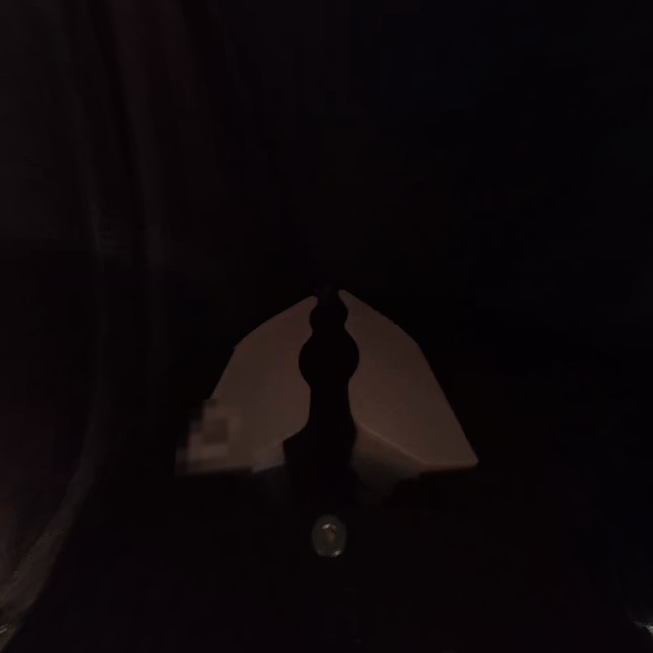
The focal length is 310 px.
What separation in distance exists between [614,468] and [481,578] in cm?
6.5

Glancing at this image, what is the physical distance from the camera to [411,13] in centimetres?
6.5

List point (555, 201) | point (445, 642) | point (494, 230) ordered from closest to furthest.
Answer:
point (445, 642)
point (555, 201)
point (494, 230)

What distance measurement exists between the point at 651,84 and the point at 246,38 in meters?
0.10

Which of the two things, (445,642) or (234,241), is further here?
(234,241)

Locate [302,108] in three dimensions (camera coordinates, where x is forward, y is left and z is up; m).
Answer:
(0.100, 0.008, 0.071)

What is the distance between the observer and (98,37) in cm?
6.4

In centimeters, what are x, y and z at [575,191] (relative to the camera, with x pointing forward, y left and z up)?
(7.9, -6.5, 3.5)

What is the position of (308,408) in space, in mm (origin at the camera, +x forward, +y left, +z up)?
(76, 4, -20)

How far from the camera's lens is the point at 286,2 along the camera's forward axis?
0.08m

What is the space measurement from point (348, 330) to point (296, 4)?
0.10m

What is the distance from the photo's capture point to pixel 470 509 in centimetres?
5.6

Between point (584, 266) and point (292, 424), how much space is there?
0.257ft

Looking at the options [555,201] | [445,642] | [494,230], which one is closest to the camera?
[445,642]

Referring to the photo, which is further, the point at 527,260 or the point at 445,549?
the point at 527,260

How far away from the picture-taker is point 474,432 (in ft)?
0.23

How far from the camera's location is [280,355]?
0.305 feet

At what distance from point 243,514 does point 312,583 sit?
1.6 centimetres

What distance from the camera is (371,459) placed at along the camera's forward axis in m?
0.07

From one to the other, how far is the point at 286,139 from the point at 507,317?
84 mm

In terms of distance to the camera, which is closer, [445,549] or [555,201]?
[445,549]

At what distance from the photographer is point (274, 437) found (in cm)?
6.9

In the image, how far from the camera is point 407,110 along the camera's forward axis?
7.2 cm
